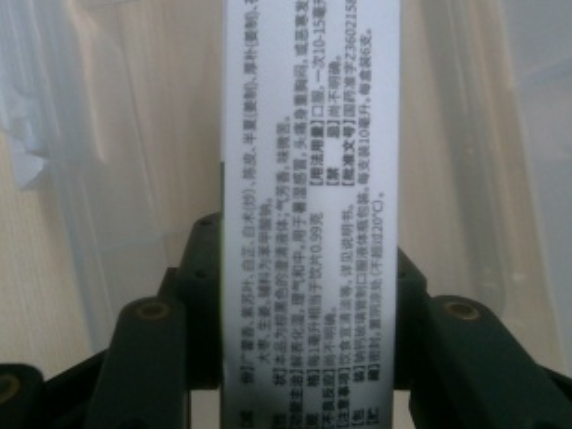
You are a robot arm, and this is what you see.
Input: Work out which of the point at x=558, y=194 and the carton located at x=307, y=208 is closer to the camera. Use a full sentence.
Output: Of the point at x=558, y=194 and the carton located at x=307, y=208, the shallower in depth is the carton located at x=307, y=208.
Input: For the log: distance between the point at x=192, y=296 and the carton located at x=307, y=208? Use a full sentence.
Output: The vector from the point at x=192, y=296 to the carton located at x=307, y=208 has a length of 0.029 m.
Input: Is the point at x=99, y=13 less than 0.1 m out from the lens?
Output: no
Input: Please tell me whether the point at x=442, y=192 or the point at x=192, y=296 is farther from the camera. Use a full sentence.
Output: Of the point at x=442, y=192 and the point at x=192, y=296, the more remote from the camera is the point at x=442, y=192.
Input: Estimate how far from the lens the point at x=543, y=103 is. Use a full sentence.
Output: The point at x=543, y=103 is at a depth of 0.231 m.
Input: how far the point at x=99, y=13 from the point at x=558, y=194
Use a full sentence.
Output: Going straight from the point at x=99, y=13 to the point at x=558, y=194 covers 0.262 m.
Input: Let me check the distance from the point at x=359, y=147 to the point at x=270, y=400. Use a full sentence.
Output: The straight-line distance between the point at x=359, y=147 and the point at x=270, y=400 is 0.047 m.
